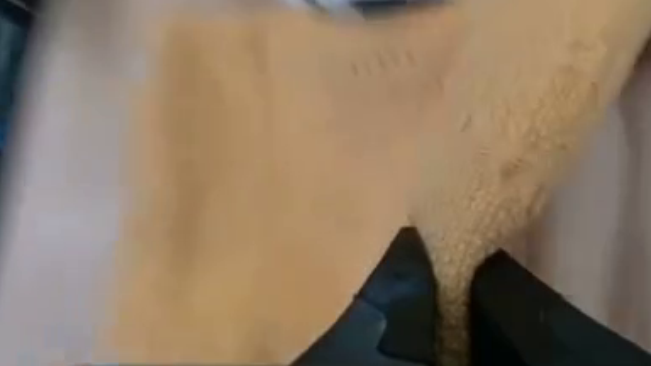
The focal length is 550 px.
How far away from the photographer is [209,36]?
0.825ft

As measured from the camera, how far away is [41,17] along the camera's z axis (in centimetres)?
28.7

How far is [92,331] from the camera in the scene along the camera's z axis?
255 mm

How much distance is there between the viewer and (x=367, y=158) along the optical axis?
0.711 ft

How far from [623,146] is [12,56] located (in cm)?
28.7

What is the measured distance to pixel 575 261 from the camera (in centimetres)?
19.4

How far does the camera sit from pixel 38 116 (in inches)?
11.02

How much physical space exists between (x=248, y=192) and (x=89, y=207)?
8.1 cm

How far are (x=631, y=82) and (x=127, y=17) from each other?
0.225m

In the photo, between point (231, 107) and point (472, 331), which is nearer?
point (472, 331)

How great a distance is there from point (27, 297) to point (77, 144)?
73 millimetres

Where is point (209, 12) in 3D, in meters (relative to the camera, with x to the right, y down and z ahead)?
(-0.052, -0.078, 0.255)

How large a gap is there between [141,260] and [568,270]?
7.00 inches

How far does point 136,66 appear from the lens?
26.5 centimetres

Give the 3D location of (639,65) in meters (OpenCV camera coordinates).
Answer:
(0.119, -0.044, 0.193)

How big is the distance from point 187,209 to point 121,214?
3.4 cm

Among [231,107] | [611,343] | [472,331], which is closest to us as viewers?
[611,343]

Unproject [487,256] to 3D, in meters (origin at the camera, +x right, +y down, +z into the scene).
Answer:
(0.026, 0.012, 0.087)

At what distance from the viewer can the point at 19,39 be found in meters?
0.290

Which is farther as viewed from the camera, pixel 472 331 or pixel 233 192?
pixel 233 192

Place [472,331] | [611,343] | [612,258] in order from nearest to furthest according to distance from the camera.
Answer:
[611,343] < [472,331] < [612,258]

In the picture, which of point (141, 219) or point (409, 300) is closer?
point (409, 300)

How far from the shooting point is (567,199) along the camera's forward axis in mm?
198
